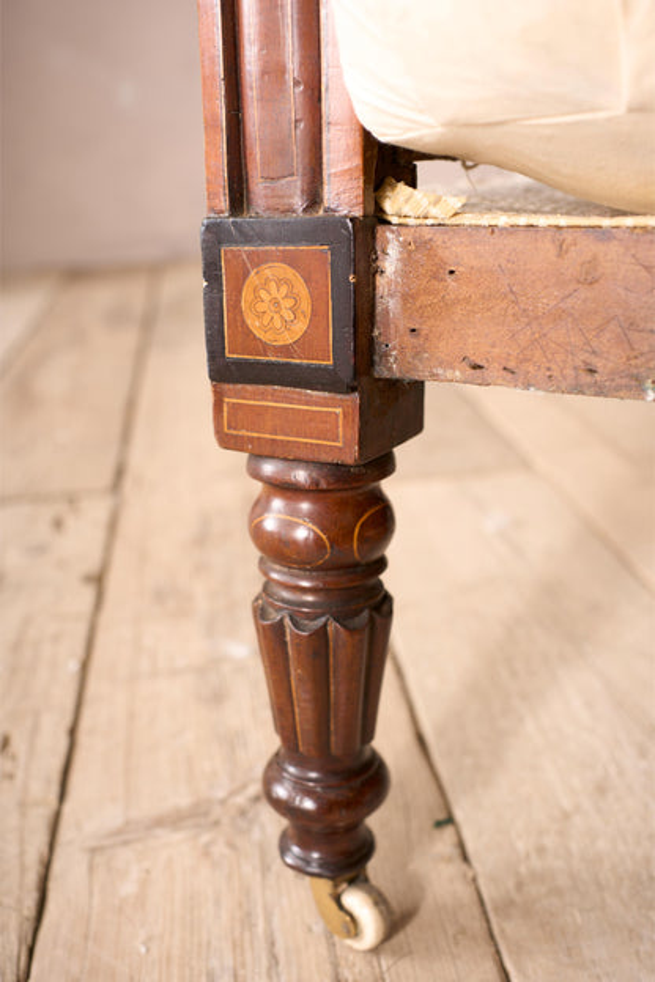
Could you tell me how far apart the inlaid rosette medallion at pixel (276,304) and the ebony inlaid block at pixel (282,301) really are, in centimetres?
around 0.4 cm
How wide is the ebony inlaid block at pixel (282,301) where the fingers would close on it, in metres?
around 0.074 m
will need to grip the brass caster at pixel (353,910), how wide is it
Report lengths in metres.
around 0.033 m
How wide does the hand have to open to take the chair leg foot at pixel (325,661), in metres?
around 0.058 m
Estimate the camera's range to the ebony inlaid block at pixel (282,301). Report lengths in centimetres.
around 60.2 cm
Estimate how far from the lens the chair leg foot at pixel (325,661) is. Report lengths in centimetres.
around 66.0 cm
